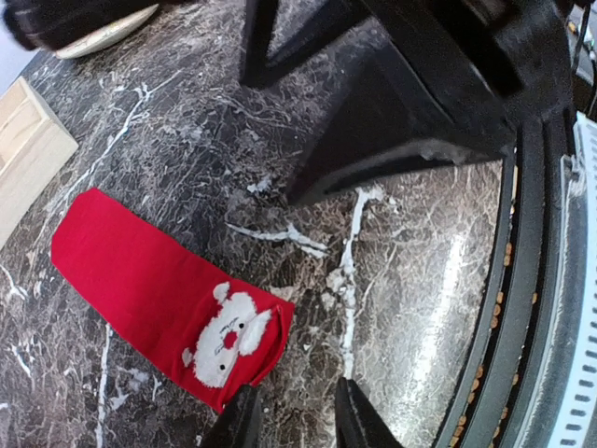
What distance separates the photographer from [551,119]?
0.719ft

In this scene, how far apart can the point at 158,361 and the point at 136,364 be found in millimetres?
24

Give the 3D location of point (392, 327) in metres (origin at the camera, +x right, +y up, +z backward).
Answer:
(0.062, -0.062, -0.182)

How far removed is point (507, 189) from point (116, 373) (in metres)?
0.319

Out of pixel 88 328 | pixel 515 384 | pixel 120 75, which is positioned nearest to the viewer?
pixel 515 384

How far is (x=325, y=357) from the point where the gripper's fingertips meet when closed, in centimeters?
9.6

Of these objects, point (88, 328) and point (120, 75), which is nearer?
point (88, 328)

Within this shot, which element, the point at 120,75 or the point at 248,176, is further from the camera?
the point at 120,75

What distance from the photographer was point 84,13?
0.035 meters

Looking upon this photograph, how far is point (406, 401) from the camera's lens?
16.4 centimetres

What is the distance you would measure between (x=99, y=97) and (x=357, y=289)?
333 millimetres

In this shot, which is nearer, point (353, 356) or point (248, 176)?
point (353, 356)

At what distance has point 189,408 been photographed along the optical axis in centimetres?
17.7

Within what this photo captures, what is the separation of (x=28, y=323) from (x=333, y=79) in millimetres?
350

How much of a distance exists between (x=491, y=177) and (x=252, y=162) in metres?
0.183

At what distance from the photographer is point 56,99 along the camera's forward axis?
31.6 centimetres

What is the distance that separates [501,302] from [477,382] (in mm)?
54

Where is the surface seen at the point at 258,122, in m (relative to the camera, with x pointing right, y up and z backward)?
(-0.026, 0.083, -0.250)

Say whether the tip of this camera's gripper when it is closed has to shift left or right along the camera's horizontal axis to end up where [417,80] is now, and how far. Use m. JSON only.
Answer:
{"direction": "right", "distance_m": 0.019}

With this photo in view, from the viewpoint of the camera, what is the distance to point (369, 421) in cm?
6.3

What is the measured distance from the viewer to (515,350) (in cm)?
16.3

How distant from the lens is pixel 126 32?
0.322m

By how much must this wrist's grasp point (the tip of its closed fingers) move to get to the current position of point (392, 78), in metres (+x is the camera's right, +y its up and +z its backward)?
(0.016, 0.078, 0.038)

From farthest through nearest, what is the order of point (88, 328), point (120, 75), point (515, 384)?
1. point (120, 75)
2. point (88, 328)
3. point (515, 384)

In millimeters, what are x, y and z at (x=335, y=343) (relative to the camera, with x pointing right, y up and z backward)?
(27, -71, -184)

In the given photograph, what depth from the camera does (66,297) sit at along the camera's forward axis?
21.5 cm

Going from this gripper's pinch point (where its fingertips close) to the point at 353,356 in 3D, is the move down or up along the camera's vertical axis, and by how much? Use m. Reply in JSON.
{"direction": "down", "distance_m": 0.026}
